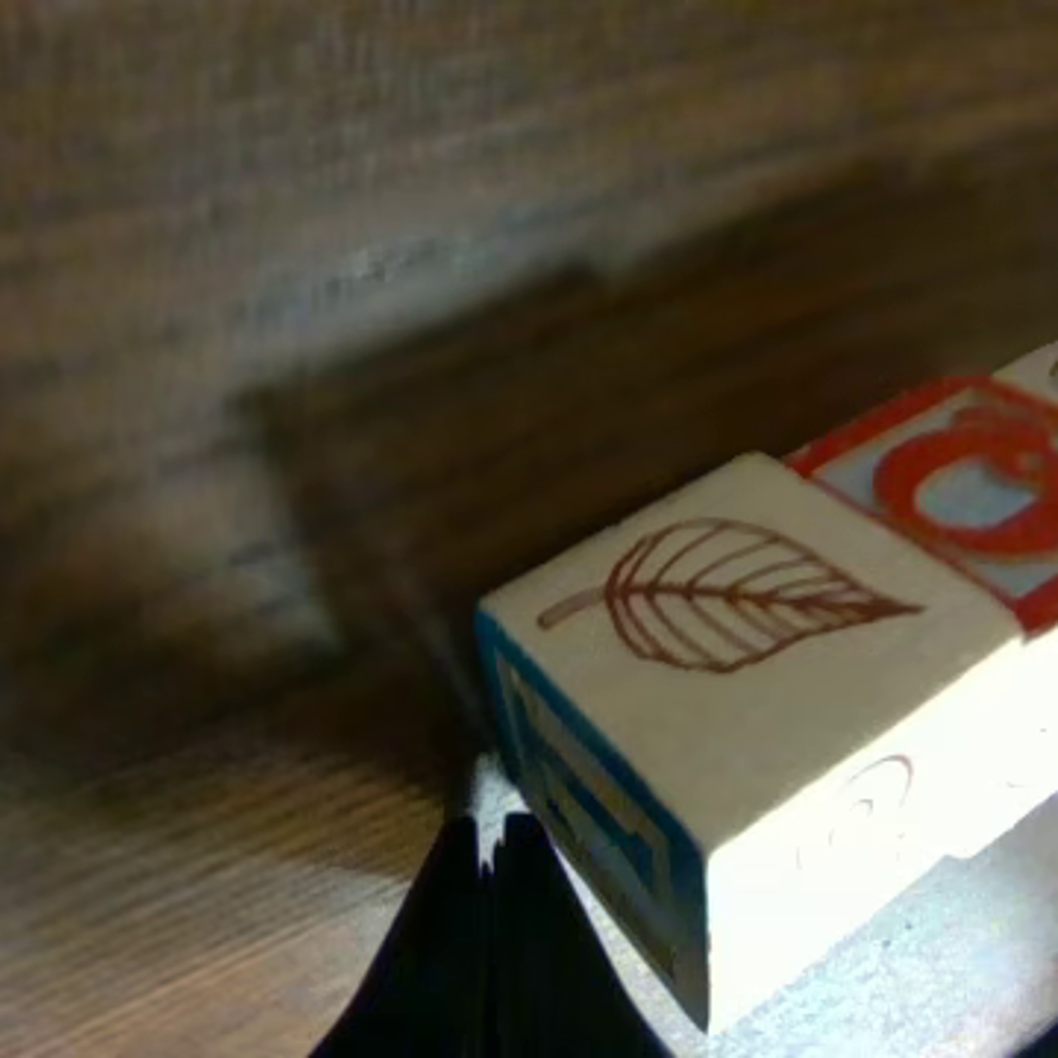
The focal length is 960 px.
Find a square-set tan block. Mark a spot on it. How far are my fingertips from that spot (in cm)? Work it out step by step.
Where the fingertips would meet: pixel (489, 868), depth ≈ 9.5 cm
Square-set tan block: pixel (753, 662), depth ≈ 7.2 cm
Ahead = object depth − fingertip depth = 7.2 − 9.5 = -2.3 cm
Right of the fingertips ≈ 2.0 cm
Down from the fingertips ≈ -2.4 cm
Distance = √(ahead² + right² + down²) = √((-2.3)² + 2.0² + (-2.4)²) = 3.9 cm
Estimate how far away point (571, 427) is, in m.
0.080
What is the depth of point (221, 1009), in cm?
9.3
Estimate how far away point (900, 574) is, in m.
0.077
